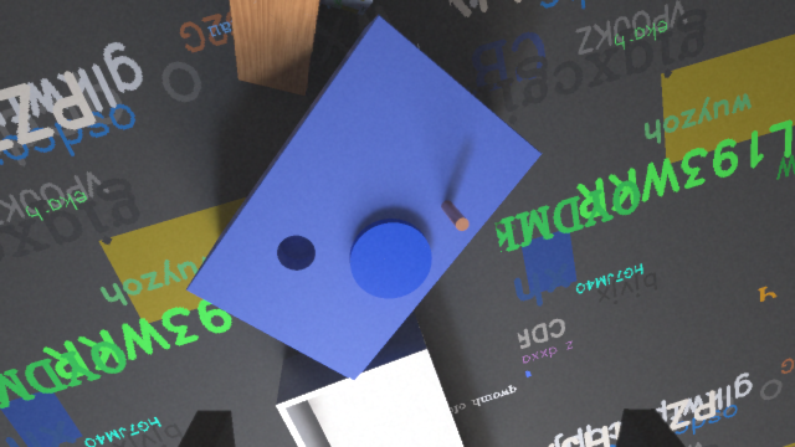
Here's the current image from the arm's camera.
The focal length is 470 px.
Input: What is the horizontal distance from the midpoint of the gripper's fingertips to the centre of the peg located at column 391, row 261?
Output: ~2.7 centimetres
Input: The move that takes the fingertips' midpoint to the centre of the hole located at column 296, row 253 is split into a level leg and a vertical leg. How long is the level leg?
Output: ~4.3 centimetres
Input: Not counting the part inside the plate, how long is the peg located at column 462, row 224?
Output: ~3.0 centimetres
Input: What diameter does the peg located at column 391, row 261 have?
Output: ~4.3 centimetres
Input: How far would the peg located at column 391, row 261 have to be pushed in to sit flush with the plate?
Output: ~0.7 centimetres
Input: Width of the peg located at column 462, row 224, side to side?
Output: ~0.6 centimetres
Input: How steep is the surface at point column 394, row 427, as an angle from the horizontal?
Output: ~0 deg
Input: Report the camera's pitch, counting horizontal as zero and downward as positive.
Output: ~69 deg
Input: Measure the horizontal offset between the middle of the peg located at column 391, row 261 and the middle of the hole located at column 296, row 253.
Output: ~4.9 centimetres
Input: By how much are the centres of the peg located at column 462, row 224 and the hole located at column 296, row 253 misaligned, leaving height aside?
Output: ~8.2 centimetres
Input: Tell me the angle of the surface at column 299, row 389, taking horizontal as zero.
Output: ~89 deg
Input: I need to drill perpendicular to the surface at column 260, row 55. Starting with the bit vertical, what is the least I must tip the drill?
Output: ~55 deg
